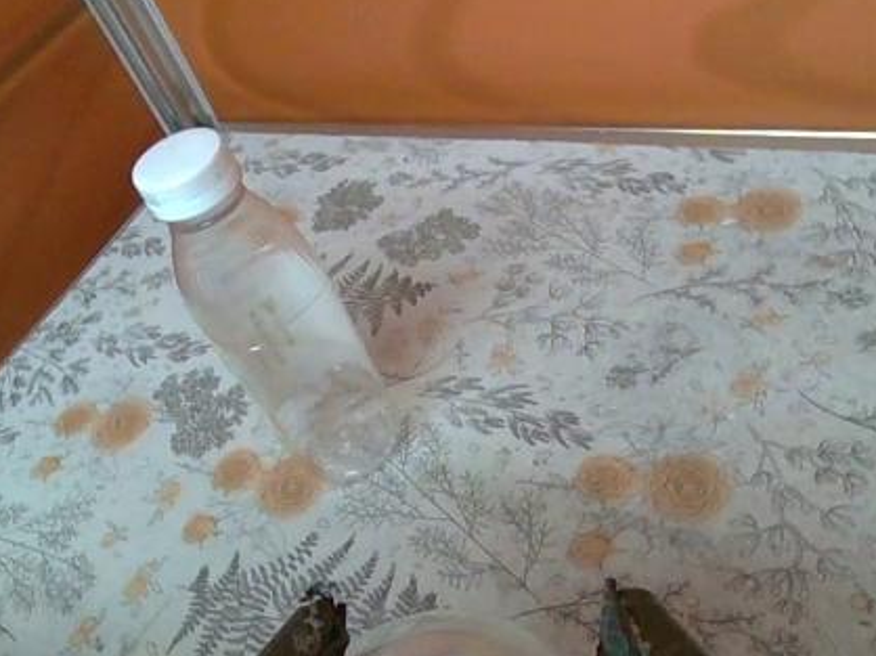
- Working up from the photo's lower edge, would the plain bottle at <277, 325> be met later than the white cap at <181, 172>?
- no
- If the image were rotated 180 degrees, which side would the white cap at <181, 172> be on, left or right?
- right
